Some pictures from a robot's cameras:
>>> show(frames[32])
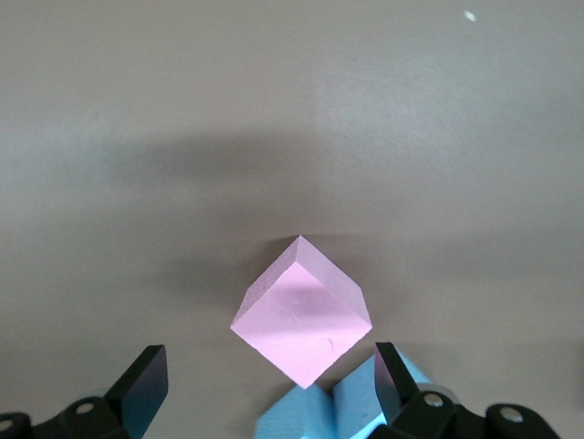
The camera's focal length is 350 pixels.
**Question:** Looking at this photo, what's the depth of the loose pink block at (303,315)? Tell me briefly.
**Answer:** 0.211 meters or so.

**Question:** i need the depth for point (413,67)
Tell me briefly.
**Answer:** 0.230 meters, roughly.

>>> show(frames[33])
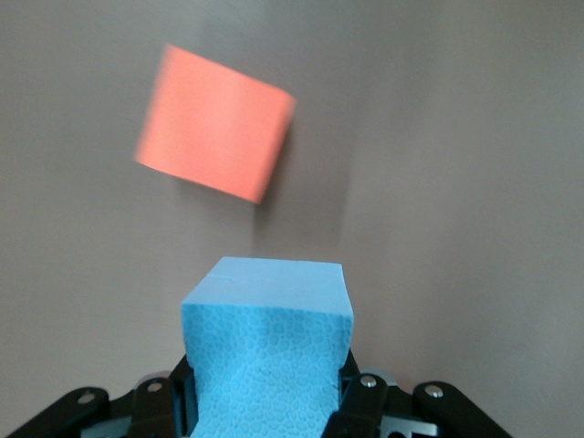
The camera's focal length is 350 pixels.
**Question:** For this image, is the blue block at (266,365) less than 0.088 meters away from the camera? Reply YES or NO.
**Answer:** NO

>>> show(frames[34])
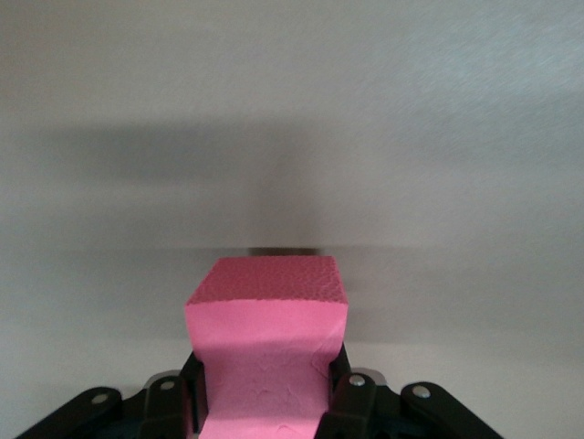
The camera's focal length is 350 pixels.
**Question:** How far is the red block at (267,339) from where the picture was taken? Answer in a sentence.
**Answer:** It's 0.128 meters away.

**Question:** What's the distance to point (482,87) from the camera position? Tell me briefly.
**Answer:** About 0.164 meters from the camera.

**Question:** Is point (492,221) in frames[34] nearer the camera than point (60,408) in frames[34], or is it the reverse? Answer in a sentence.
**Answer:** Pretty sure it's point (60,408) in frames[34].

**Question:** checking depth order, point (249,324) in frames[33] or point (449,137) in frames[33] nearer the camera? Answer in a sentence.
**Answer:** Point (249,324) in frames[33] is nearer the lens.

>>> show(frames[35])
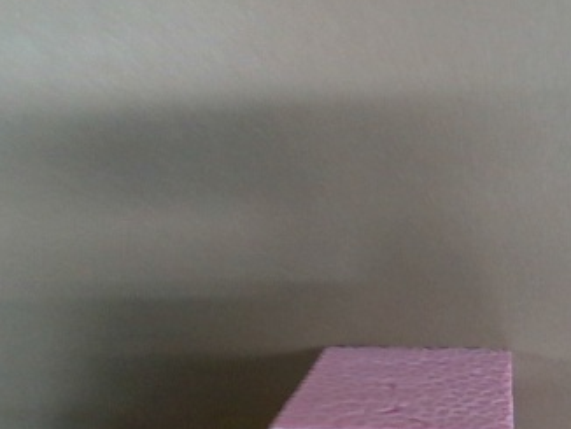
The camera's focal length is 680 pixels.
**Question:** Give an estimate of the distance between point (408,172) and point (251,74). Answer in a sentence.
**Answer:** It comes to 0.054 meters.

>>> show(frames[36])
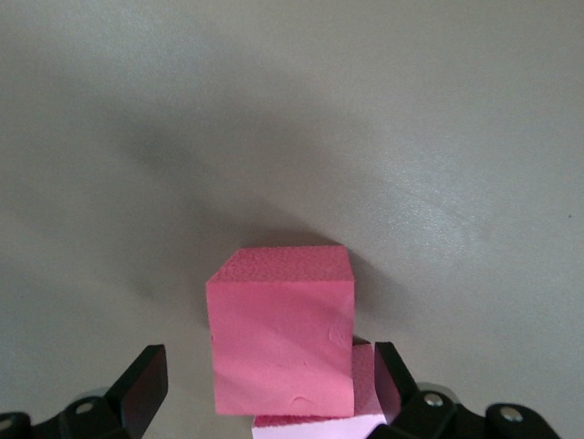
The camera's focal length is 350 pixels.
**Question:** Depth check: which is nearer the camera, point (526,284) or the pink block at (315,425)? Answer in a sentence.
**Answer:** The pink block at (315,425) is the nearer one.

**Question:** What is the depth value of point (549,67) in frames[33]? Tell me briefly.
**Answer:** 0.247 meters.

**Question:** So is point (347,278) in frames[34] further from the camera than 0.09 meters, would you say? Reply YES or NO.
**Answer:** YES

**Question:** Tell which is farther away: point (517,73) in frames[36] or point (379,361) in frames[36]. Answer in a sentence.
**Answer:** I think point (517,73) in frames[36].

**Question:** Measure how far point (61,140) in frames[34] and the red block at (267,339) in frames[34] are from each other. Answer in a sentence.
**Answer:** It comes to 0.163 meters.

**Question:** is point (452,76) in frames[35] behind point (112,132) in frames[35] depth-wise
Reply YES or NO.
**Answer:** NO

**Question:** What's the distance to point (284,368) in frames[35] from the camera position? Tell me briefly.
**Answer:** 0.220 meters.

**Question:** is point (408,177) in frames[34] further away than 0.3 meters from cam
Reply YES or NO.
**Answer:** NO

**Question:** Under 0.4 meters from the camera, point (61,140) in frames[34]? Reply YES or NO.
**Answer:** YES

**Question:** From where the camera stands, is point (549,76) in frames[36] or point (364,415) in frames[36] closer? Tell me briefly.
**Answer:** point (364,415) in frames[36]

